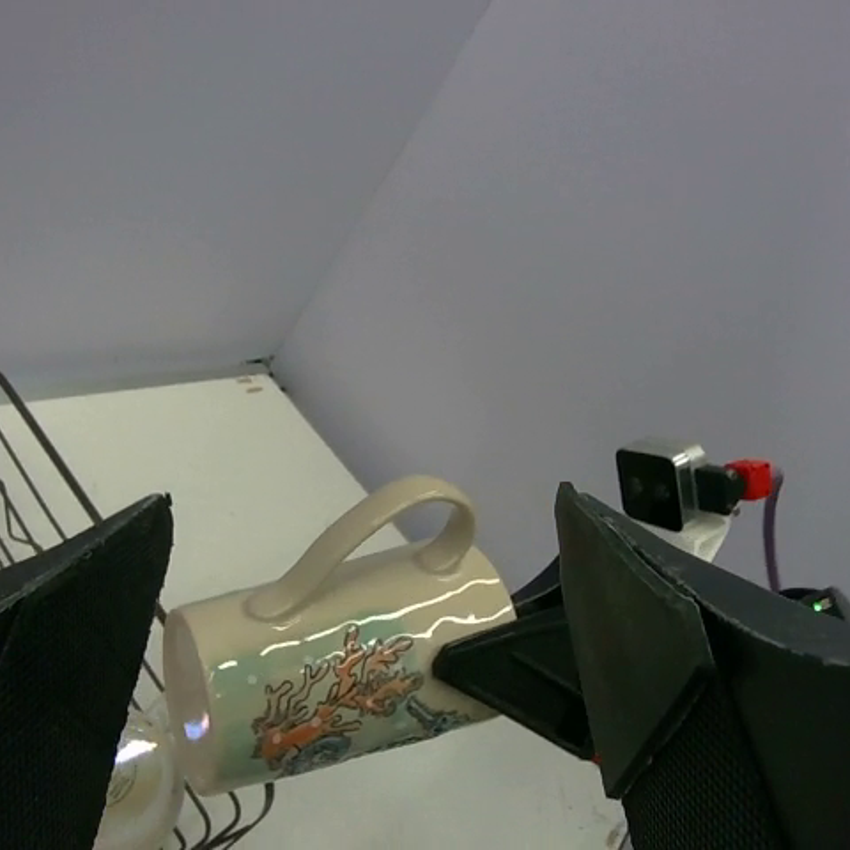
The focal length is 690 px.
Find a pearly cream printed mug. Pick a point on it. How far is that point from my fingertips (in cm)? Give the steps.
Where the fingertips would meet: at (362, 544), depth ~ 14.8 cm
Pearly cream printed mug: at (296, 673), depth ~ 26.4 cm
Ahead = object depth - fingertip depth = 26.4 - 14.8 = 11.6 cm
Right of the fingertips ~ -3.2 cm
Down from the fingertips ~ 6.9 cm
Distance = sqrt(ahead**2 + right**2 + down**2) = sqrt(11.6**2 + (-3.2)**2 + 6.9**2) = 13.9 cm
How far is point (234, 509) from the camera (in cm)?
74.5
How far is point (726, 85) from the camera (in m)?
0.672
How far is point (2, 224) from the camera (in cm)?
57.4
